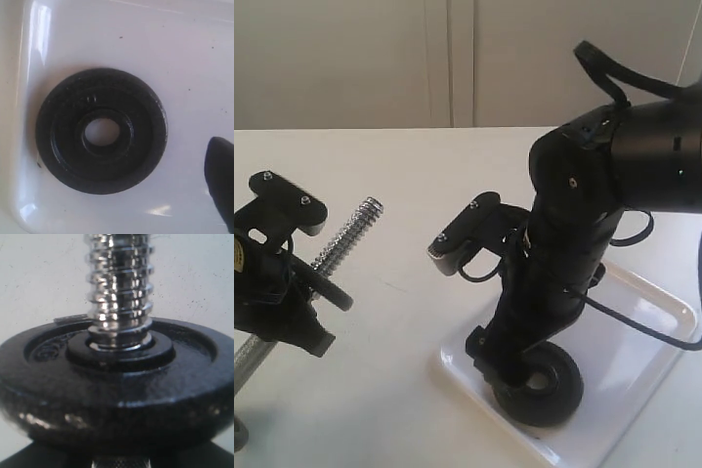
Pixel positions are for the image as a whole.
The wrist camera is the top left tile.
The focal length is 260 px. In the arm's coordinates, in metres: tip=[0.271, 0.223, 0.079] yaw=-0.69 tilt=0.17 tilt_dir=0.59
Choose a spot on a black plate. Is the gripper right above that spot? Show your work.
Black plate: at (102, 132)
Spot straight below the gripper: (99, 122)
Offset right in the picture ≈ 0.002 m
Offset up in the picture ≈ -0.007 m
Picture right, in the arm's axes = (cos(yaw), sin(yaw)) = (cos(-0.69), sin(-0.69)) = (0.771, -0.637)
Picture up, in the arm's axes = (-sin(yaw), cos(yaw)) = (0.637, 0.771)
Move = offset right · picture right + offset up · picture up = 0.002 · (0.771, -0.637) + (-0.007) · (0.637, 0.771) = (-0.003, -0.007) m
Target = tip + move = (0.271, 0.223) + (-0.003, -0.007) = (0.268, 0.216) m
Distance to move = √((-0.003)² + (-0.007)²) = 0.008 m
Lined up (within 0.02 m)? 0.008 < 0.02, so yes
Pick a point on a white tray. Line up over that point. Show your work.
White tray: at (203, 49)
Spot straight below the gripper: (99, 122)
Offset right in the picture ≈ 0.071 m
Offset up in the picture ≈ 0.054 m
Picture right, in the arm's axes = (cos(yaw), sin(yaw)) = (cos(-0.69), sin(-0.69)) = (0.771, -0.637)
Picture up, in the arm's axes = (-sin(yaw), cos(yaw)) = (0.637, 0.771)
Move = offset right · picture right + offset up · picture up = 0.071 · (0.771, -0.637) + 0.054 · (0.637, 0.771) = (0.089, -0.004) m
Target = tip + move = (0.271, 0.223) + (0.089, -0.004) = (0.360, 0.219) m
Distance to move = √(0.089² + (-0.004)²) = 0.089 m
Lined up to begin with (within 0.02 m)? 0.089 ≥ 0.02, so no
